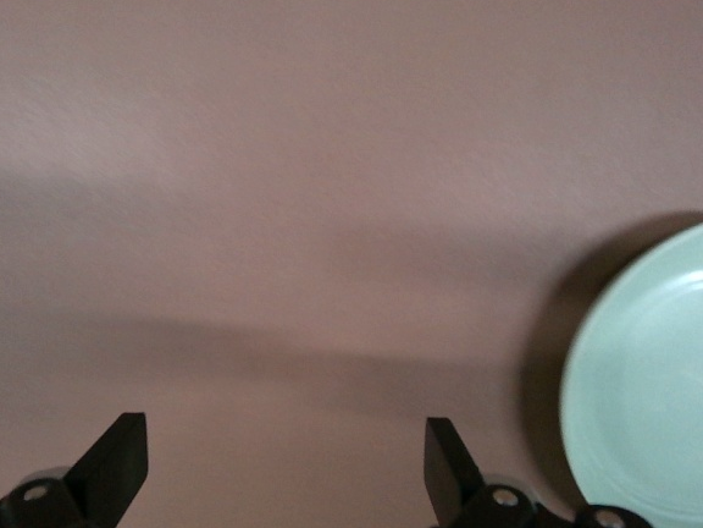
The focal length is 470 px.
Q1. Am I to the right of the mint-green plate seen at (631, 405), meaning I should slide left?
A1. No

Q2. By how much should the gripper move forward to bring its tips level with the mint-green plate, in cm? Reply in plain English.
A2. Estimated 9.2 centimetres.

